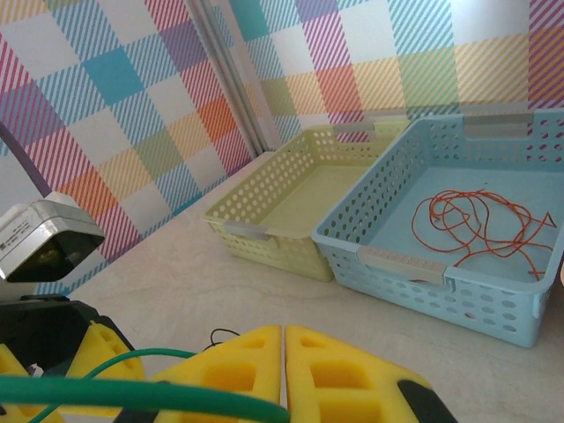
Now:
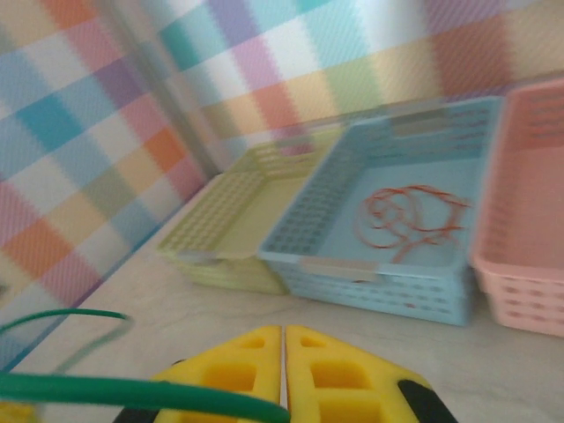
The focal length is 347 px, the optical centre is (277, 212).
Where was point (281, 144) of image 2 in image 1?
[339, 130]
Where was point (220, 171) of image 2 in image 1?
[269, 148]
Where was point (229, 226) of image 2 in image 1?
[275, 204]
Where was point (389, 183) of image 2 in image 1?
[451, 185]
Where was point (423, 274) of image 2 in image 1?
[500, 286]
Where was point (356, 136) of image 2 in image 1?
[423, 131]
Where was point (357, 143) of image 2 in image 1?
[423, 138]
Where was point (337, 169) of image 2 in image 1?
[398, 163]
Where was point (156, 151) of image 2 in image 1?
[208, 119]
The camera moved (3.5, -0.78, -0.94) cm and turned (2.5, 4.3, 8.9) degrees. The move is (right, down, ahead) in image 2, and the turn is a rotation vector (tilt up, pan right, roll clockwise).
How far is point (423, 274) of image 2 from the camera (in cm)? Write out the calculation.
Match in image 1: (500, 286)
Lens distortion: small
Without the rotation = (500, 286) rotated by (-2.5, -4.3, -8.9) degrees = (476, 266)
Parallax in x = 476 - 423 = 53 px
Pixels from centre = 476 - 277 = 199 px
Depth = (focal length * move right - pixels from centre * move ahead) / parallax = (347 * 3.5 - 199 * (-0.94)) / 53 = (1214.5 - (-187.06)) / 53 = 1401.56 / 53 = 26.4 cm
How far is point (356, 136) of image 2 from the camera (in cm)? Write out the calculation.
Match in image 1: (423, 131)
Lens distortion: small
Without the rotation = (423, 131) rotated by (-2.5, -4.3, -8.9) degrees = (380, 130)
Parallax in x = 380 - 356 = 24 px
Pixels from centre = 380 - 277 = 103 px
Depth = (focal length * move right - pixels from centre * move ahead) / parallax = (347 * 3.5 - 103 * (-0.94)) / 24 = (1214.5 - (-96.82)) / 24 = 1311.32 / 24 = 54.6 cm
